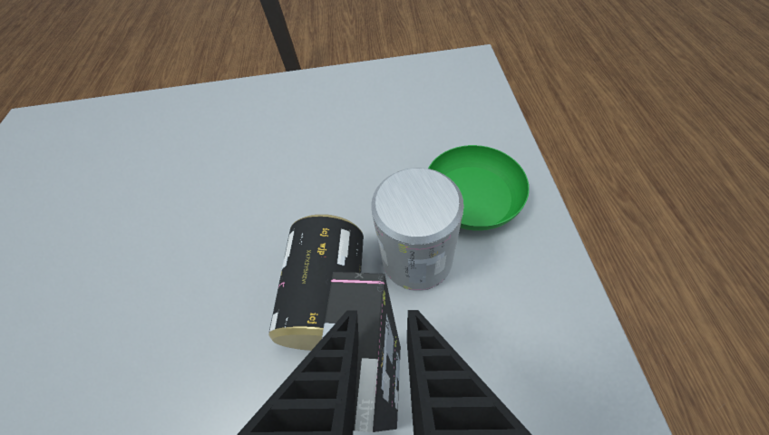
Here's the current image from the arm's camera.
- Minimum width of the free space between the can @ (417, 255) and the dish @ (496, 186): 0.009 m
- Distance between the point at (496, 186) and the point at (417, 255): 0.180 m
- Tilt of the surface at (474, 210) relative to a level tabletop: 0°
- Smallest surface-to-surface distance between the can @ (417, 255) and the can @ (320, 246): 0.017 m
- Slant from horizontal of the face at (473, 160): 53°
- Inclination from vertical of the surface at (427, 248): 0°
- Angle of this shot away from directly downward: 32°
